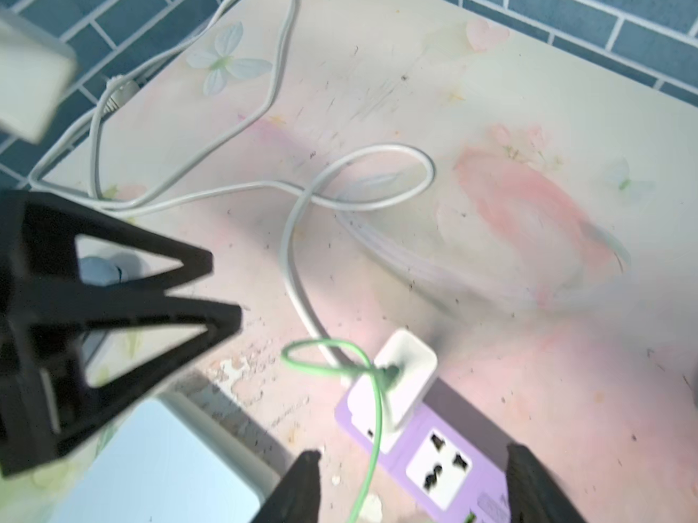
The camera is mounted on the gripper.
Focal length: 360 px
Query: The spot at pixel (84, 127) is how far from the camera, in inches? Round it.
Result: 20
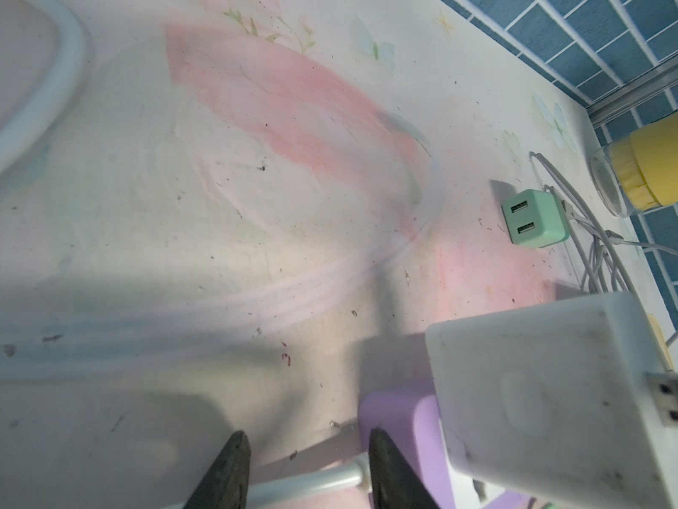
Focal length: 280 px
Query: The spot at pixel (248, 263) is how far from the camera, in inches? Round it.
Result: 4
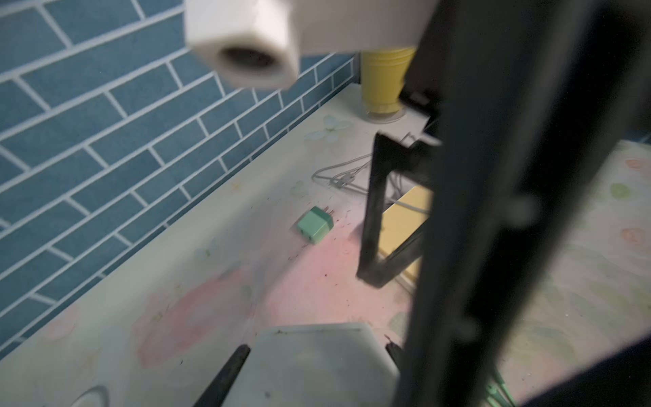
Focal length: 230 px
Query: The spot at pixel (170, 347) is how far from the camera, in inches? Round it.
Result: 12
